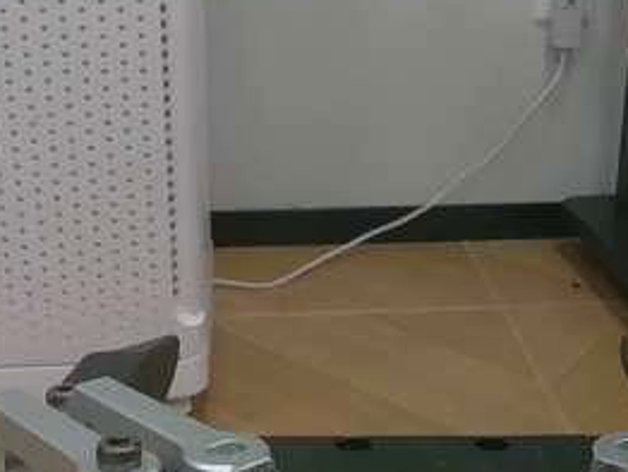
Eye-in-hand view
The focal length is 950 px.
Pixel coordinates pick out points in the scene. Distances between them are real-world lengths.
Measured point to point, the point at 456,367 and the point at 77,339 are 45.6 centimeters apart.
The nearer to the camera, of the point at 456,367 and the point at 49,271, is the point at 49,271.
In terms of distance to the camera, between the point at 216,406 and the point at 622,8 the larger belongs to the point at 622,8.
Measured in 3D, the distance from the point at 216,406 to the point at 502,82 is 67.7 centimeters.
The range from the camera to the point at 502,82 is 142.6 centimeters.
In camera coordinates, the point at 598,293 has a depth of 133.7 centimeters.
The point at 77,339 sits 95.3 centimeters from the camera.
